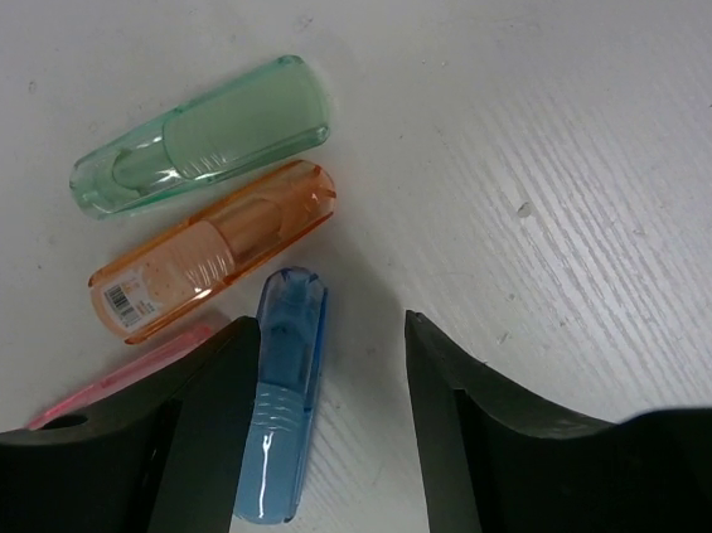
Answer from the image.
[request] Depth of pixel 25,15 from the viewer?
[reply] ~0.155 m.
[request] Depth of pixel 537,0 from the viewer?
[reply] ~0.146 m.
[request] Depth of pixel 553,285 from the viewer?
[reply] ~0.157 m.
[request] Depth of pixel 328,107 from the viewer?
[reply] ~0.152 m.
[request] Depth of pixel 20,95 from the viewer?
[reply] ~0.159 m.
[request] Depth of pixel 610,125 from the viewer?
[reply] ~0.149 m.
